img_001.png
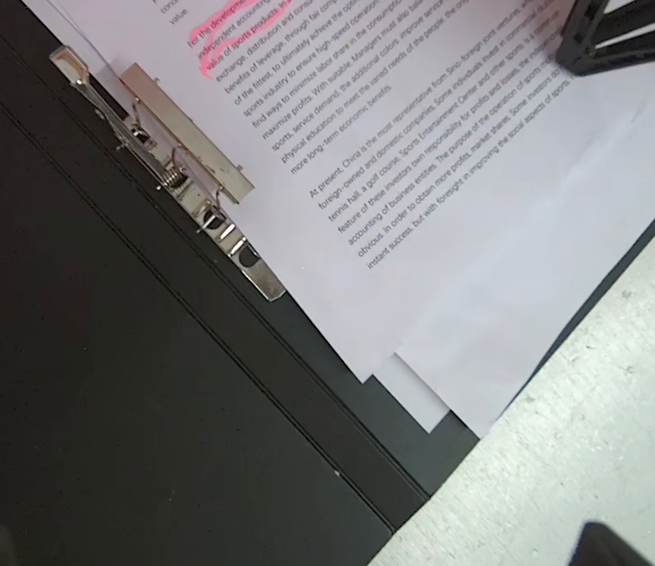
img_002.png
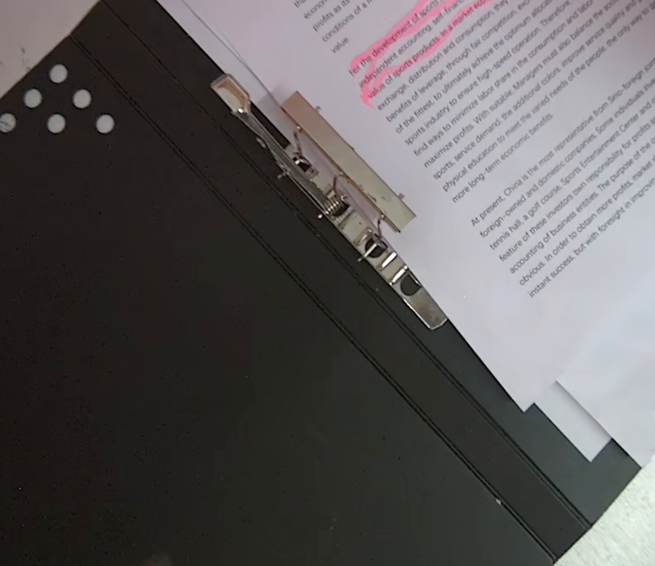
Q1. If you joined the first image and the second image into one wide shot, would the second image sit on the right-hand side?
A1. No.

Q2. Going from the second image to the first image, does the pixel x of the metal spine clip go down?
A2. Yes.

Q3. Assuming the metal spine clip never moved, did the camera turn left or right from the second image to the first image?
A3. Right.

